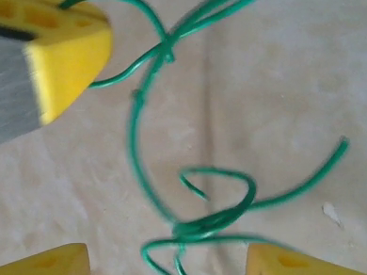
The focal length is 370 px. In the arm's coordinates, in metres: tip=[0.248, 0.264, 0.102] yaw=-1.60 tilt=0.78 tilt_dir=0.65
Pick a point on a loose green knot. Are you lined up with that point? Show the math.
Loose green knot: pixel (214, 218)
Going straight down, the gripper lands at: (270, 220)
Error right in the picture: about -0.027 m
Error up in the picture: about -0.001 m
Picture right, in the arm's axes = (cos(yaw), sin(yaw)) = (cos(-1.60), sin(-1.60)) = (-0.029, -1.000)
Picture up, in the arm's axes = (-sin(yaw), cos(yaw)) = (1.000, -0.029)
Move = error right * picture right + error up * picture up = -0.027 * (-0.029, -1.000) + (-0.001) * (1.000, -0.029) = (0.000, 0.027) m
New position = tip + move = (0.248, 0.264) + (0.000, 0.027) = (0.248, 0.291) m
Distance to move = sqrt(0.000^2 + 0.027^2) = 0.027 m
Lined up (within 0.02 m)? 0.027 >= 0.02, so no
